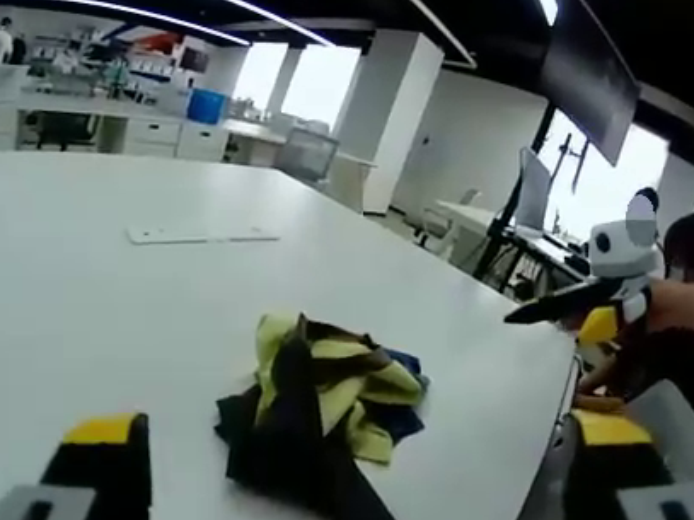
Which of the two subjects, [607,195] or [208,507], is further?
[607,195]

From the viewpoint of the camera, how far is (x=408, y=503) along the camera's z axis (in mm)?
237

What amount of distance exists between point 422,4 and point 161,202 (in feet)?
12.586

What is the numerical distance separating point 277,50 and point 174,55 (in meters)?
1.983

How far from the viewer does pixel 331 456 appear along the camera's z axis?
9.24 inches

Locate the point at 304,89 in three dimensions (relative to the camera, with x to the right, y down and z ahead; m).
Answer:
(-0.744, -2.958, 5.716)

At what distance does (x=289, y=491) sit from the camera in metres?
0.219

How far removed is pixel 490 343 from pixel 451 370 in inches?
6.26

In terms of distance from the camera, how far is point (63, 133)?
88.03 inches

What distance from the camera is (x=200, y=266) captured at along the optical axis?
0.484 metres

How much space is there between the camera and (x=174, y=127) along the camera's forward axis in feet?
7.021

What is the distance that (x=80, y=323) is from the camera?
0.283 m

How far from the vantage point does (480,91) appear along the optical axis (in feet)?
15.451

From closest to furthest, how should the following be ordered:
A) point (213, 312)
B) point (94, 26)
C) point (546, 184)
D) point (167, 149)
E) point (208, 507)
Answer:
point (208, 507) < point (213, 312) < point (546, 184) < point (167, 149) < point (94, 26)

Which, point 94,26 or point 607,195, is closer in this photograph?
point 607,195

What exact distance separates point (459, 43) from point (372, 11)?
123.6 cm

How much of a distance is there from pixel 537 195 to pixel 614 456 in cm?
114.9

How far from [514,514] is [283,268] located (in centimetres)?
47.6

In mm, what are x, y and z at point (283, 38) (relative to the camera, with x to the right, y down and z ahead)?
(-1173, -4092, 5656)

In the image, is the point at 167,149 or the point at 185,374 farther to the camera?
the point at 167,149

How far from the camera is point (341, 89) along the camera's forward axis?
5.356 meters

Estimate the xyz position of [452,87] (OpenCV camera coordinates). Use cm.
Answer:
(162.4, -266.9, 493.6)

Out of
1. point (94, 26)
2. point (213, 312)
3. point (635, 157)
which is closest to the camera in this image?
point (213, 312)
